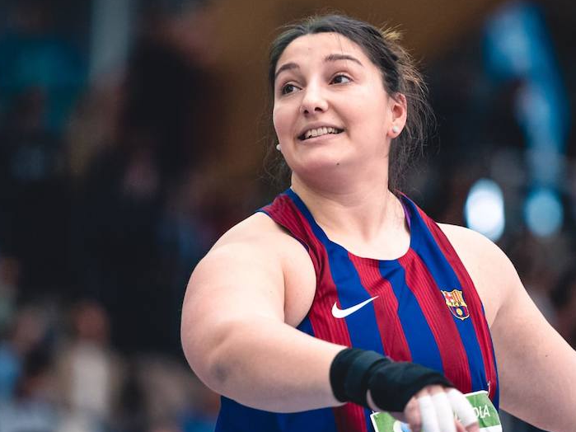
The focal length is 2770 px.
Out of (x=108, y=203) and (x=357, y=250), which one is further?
(x=108, y=203)

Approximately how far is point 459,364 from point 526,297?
0.79 metres

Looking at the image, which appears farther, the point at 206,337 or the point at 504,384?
the point at 504,384

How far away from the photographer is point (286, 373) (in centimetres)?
445

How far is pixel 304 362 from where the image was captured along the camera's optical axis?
14.5 ft

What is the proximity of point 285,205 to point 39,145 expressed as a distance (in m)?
13.2

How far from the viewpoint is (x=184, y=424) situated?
58.6ft

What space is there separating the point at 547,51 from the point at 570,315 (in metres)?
10.8

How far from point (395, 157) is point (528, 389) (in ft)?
2.11

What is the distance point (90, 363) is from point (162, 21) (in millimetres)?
4473

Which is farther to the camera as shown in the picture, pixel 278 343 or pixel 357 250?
pixel 357 250

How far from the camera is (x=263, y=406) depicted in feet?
15.1

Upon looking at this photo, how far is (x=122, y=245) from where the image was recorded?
1838 centimetres

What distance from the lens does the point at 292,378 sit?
444cm

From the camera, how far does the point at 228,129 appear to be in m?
21.4

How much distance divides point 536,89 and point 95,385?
37.5ft

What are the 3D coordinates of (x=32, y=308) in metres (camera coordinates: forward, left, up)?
(17.70, 1.63, -0.59)

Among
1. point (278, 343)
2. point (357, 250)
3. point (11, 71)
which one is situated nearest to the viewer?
point (278, 343)

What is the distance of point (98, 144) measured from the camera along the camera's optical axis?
1925 centimetres

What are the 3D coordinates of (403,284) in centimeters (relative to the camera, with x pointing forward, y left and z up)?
(539, -22, -13)

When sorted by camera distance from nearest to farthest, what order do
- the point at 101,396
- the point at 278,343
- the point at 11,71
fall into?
1. the point at 278,343
2. the point at 101,396
3. the point at 11,71

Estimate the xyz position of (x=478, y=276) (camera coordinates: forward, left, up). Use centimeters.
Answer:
(580, -40, -13)

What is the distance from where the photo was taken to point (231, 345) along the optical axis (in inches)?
181
